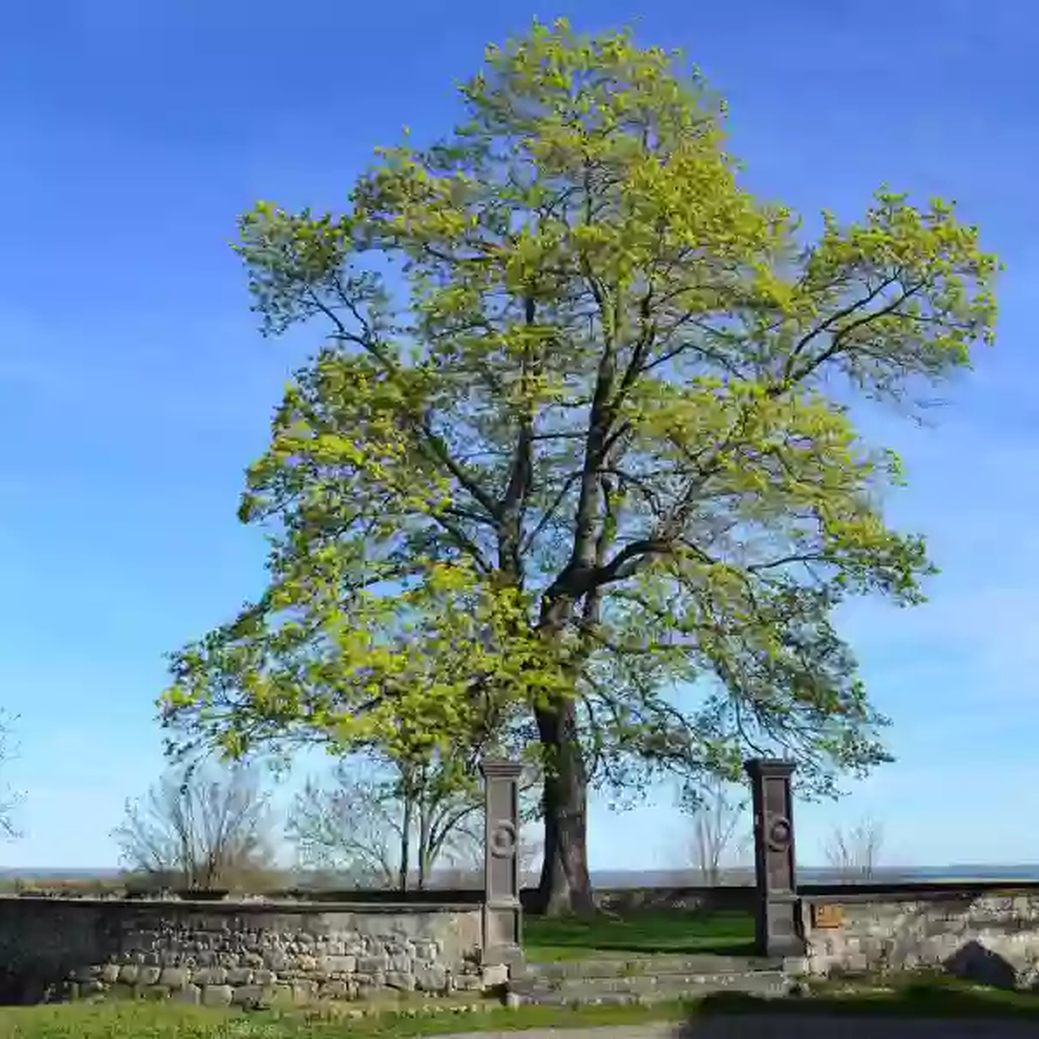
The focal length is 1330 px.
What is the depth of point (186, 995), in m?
16.125
